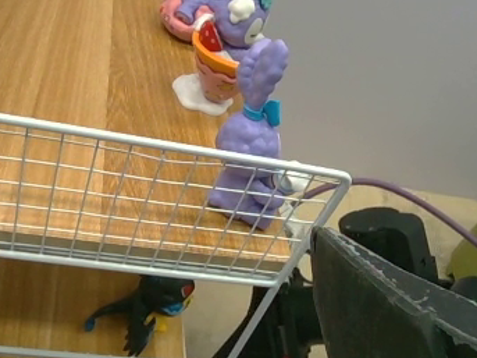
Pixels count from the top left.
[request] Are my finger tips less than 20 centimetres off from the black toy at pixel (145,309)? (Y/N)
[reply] N
